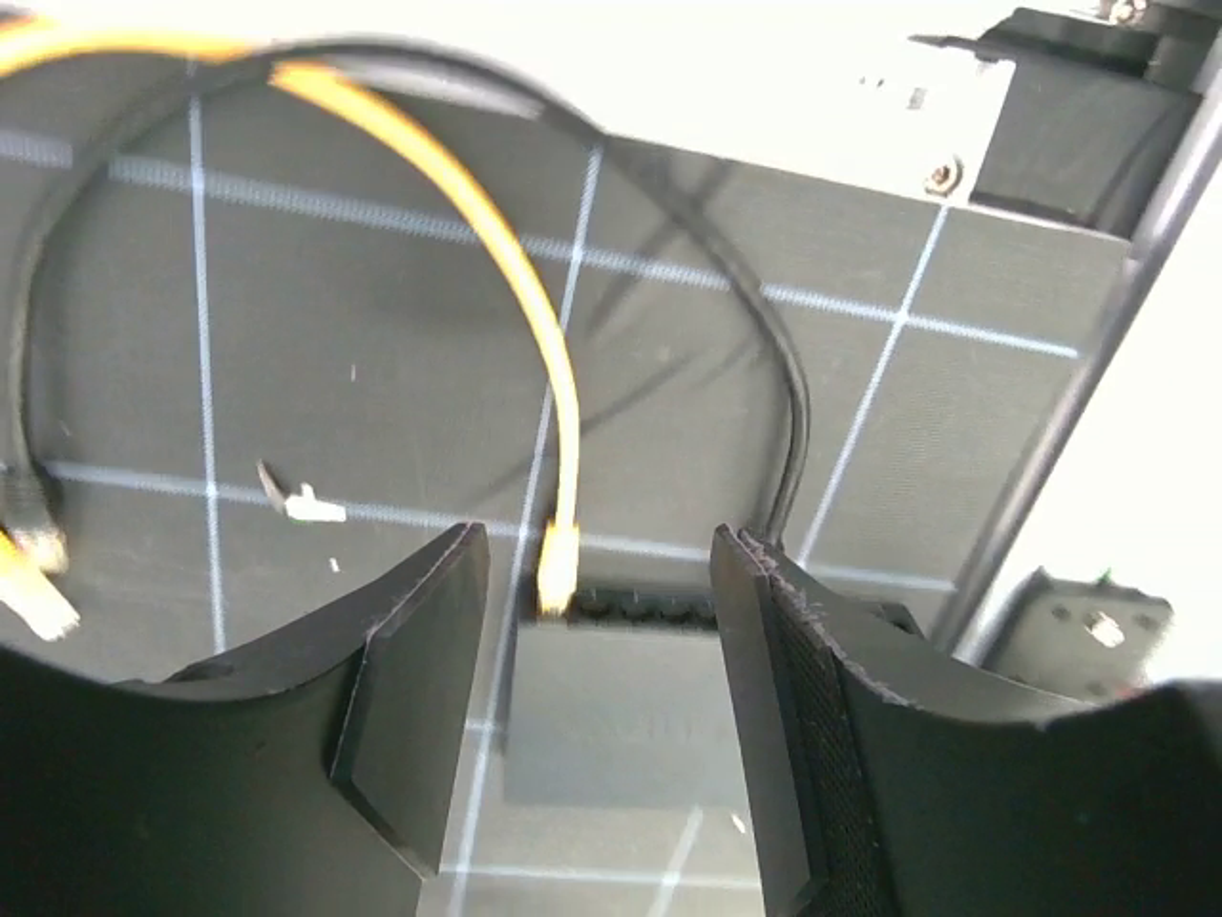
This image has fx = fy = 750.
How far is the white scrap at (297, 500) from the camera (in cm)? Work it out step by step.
Actual size ≈ 3.0 cm
Endpoints: (261, 483), (342, 522)
Size in pixels = √((342 - 261)² + (522 - 483)²) = 90 px
Depth = focal length × actual size / size in pixels = 750 × 3.0 / 90 = 25.0 cm
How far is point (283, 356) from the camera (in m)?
0.236
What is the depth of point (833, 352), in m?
0.252
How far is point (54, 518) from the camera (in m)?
0.258
